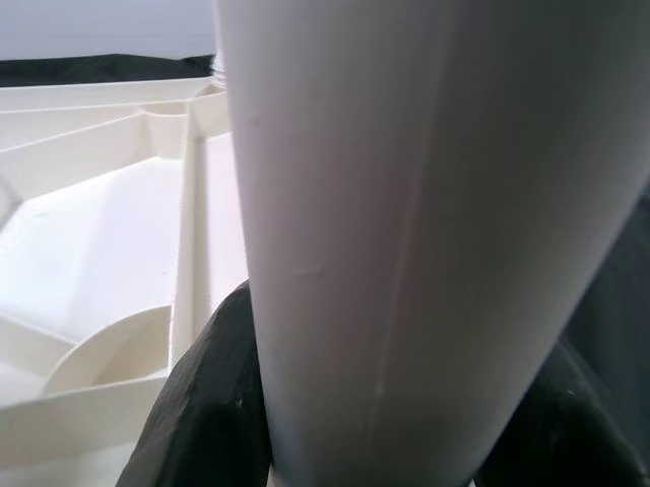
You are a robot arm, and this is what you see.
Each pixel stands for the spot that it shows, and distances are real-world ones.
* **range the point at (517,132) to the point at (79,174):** 24.9 centimetres.
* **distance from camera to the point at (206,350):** 6.2 centimetres.
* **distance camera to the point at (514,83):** 4.4 centimetres.
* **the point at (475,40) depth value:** 4.3 centimetres.
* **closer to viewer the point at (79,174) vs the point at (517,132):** The point at (517,132).
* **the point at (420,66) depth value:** 4.4 centimetres.
